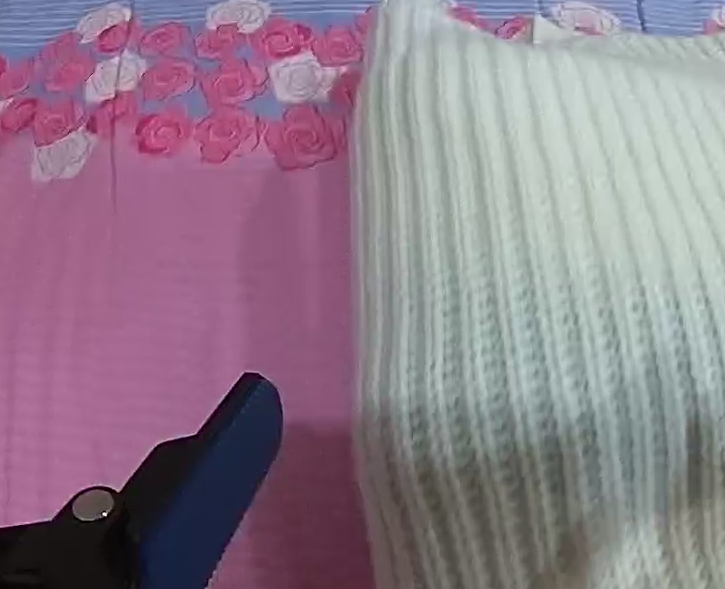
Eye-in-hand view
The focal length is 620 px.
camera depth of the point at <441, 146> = 17.2 cm
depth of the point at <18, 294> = 22.9 cm
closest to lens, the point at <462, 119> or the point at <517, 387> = the point at <517, 387>
